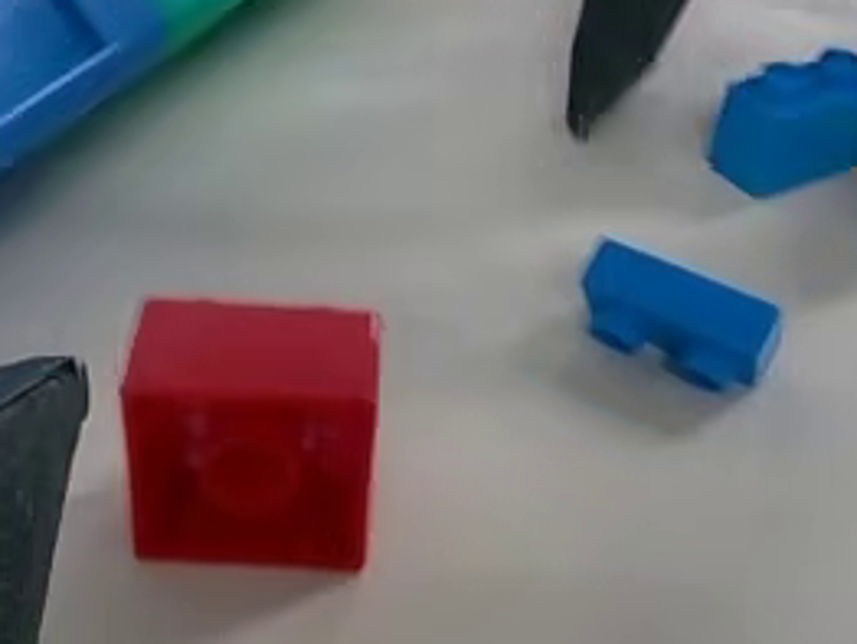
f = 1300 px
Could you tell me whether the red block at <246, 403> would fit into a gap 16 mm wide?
Nope
